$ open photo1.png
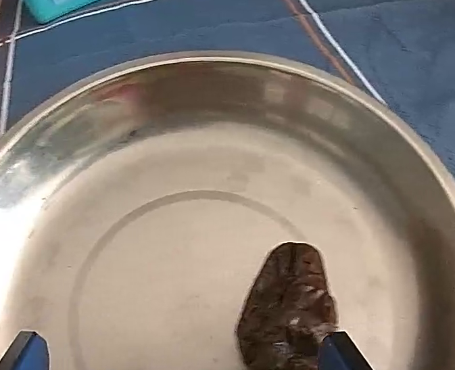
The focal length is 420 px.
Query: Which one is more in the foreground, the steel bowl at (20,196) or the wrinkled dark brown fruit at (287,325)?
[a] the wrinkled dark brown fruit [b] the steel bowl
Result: [a] the wrinkled dark brown fruit
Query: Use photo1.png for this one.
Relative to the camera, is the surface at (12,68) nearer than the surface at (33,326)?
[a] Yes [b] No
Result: [b] No
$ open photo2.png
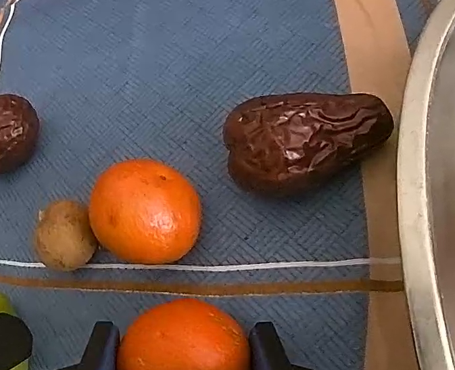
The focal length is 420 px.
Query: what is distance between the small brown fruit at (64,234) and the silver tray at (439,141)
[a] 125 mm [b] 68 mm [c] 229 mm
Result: [a] 125 mm
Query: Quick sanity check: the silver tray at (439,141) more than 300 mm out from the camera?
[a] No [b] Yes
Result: [a] No
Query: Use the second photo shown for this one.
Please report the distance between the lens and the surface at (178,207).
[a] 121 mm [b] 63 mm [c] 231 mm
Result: [a] 121 mm
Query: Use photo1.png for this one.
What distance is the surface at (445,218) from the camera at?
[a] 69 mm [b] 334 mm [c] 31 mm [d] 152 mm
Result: [d] 152 mm
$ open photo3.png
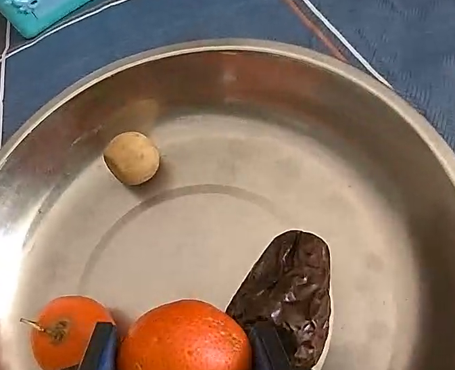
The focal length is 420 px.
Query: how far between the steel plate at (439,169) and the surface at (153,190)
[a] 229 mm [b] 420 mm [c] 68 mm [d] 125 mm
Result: [d] 125 mm
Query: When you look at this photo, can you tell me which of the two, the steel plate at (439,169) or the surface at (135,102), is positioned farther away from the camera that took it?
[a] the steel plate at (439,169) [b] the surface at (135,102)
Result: [b] the surface at (135,102)
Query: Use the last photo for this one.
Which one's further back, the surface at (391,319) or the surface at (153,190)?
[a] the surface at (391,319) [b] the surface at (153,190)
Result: [b] the surface at (153,190)
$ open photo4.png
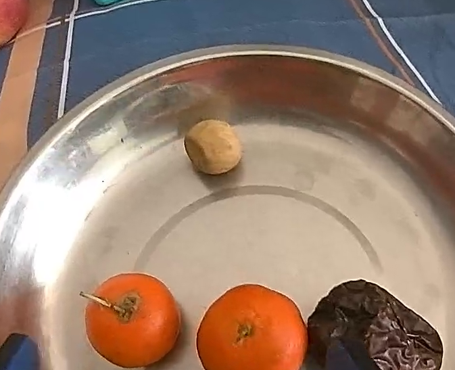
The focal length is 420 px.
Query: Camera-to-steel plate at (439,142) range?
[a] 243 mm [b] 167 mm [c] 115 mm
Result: [b] 167 mm
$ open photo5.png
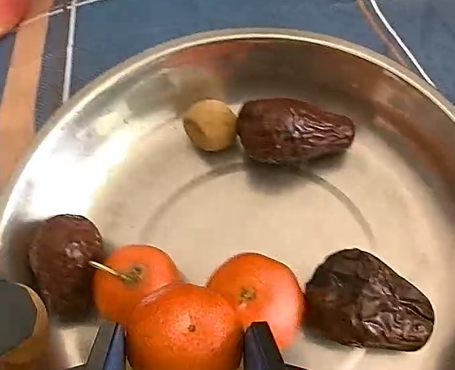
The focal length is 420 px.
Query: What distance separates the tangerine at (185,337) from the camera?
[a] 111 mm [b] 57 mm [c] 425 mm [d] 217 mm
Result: [a] 111 mm
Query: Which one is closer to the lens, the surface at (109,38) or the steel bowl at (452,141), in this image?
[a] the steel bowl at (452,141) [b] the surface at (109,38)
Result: [a] the steel bowl at (452,141)
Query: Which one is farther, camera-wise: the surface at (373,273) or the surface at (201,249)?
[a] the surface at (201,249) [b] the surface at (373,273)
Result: [a] the surface at (201,249)
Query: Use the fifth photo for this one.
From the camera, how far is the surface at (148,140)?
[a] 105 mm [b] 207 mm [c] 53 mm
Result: [b] 207 mm
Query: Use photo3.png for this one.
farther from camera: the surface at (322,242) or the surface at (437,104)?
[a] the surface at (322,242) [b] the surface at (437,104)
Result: [b] the surface at (437,104)
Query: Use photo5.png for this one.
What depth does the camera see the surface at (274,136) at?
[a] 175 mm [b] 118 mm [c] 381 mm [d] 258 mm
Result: [a] 175 mm
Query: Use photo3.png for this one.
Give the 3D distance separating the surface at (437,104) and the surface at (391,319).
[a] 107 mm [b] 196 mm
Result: [a] 107 mm
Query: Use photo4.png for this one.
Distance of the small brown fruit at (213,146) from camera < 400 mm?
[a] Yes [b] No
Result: [a] Yes
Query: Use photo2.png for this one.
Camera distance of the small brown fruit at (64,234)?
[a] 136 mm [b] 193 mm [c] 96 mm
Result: [a] 136 mm
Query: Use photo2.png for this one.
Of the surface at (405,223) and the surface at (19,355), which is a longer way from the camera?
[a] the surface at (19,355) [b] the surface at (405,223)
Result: [a] the surface at (19,355)
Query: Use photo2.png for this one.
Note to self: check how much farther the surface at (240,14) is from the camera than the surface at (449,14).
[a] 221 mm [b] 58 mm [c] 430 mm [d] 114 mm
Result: [b] 58 mm
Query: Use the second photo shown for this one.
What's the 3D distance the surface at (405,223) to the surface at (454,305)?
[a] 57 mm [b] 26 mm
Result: [b] 26 mm
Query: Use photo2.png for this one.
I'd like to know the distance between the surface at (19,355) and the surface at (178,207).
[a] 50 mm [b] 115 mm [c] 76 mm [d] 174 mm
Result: [c] 76 mm
